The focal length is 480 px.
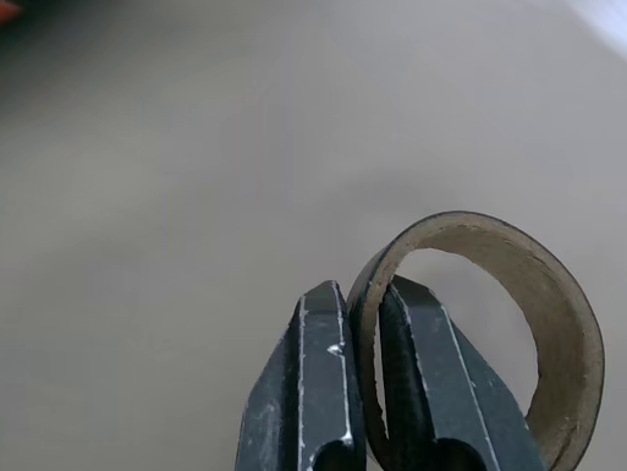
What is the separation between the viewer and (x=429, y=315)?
0.077m

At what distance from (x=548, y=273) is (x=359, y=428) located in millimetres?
56

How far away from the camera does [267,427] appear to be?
2.42 inches

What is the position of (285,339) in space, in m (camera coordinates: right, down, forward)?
(-0.004, 0.016, 0.075)

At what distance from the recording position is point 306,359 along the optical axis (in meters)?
0.068

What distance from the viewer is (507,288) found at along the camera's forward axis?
108mm

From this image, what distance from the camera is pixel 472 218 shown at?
0.092 meters

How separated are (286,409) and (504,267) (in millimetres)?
62

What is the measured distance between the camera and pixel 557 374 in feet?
0.313

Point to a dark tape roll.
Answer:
(502, 328)

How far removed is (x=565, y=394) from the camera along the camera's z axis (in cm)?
9.1

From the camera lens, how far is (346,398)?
63mm

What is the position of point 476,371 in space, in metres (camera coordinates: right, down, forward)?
(0.023, 0.019, 0.068)
